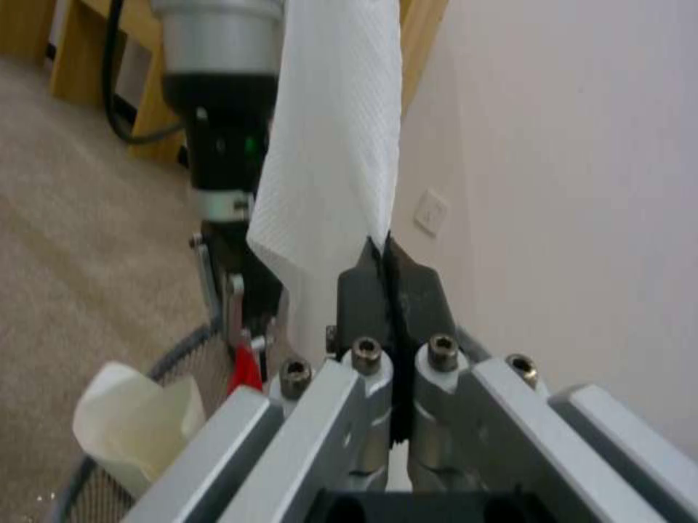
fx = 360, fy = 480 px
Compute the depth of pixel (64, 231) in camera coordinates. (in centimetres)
66.9
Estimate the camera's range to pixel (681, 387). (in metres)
1.051
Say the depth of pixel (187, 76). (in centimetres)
19.7
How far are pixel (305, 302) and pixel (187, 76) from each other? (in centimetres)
11.9
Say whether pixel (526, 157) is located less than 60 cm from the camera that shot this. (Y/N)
N
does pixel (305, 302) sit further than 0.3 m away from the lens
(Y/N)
N
